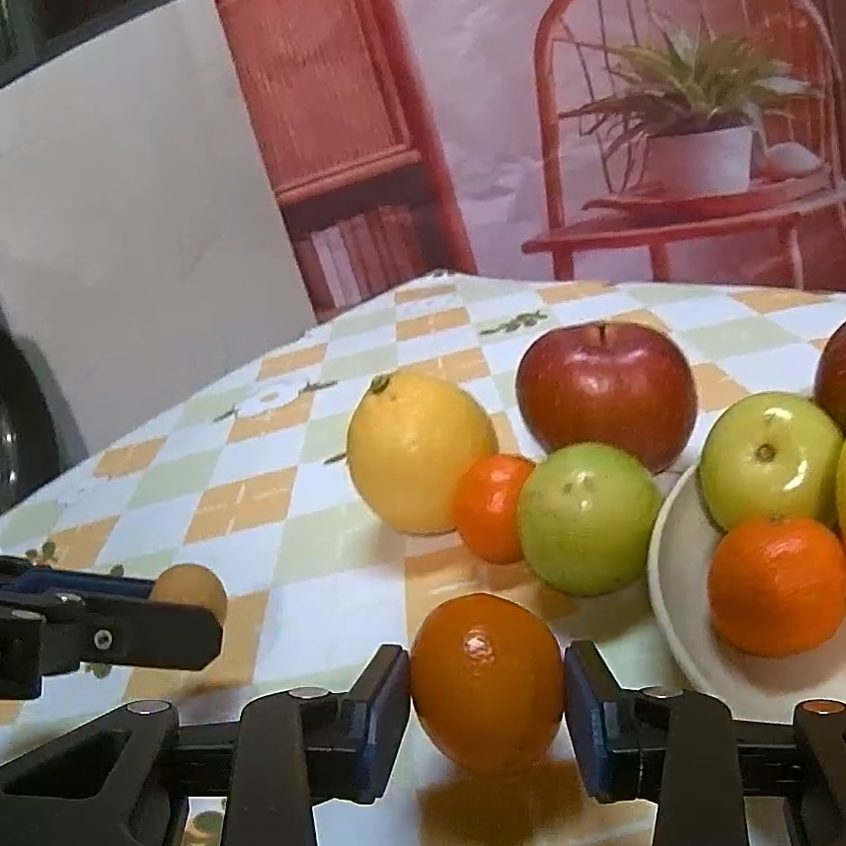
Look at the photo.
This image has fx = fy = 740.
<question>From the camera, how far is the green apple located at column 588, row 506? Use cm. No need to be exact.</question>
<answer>20 centimetres.</answer>
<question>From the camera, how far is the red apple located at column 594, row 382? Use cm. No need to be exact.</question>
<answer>25 centimetres.</answer>
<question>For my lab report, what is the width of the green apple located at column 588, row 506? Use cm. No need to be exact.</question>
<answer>4 centimetres.</answer>
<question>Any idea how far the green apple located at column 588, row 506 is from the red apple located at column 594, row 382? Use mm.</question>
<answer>67 millimetres.</answer>
